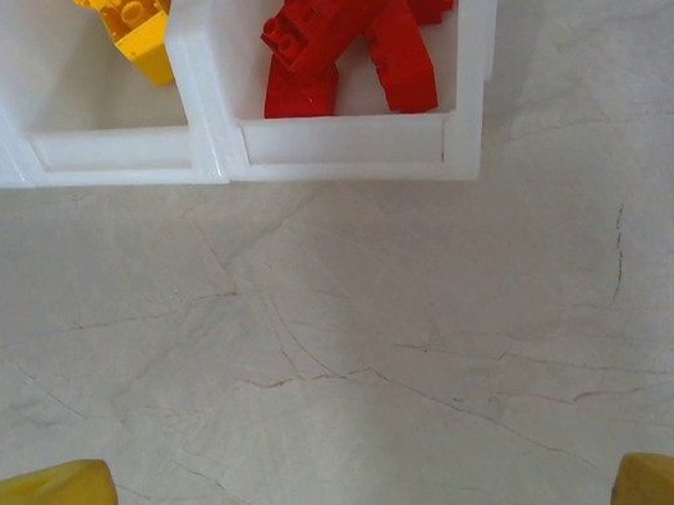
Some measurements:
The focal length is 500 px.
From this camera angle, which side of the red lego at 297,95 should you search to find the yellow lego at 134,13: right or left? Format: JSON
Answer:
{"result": "left"}
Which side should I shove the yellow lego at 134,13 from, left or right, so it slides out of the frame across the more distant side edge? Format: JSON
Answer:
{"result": "left"}
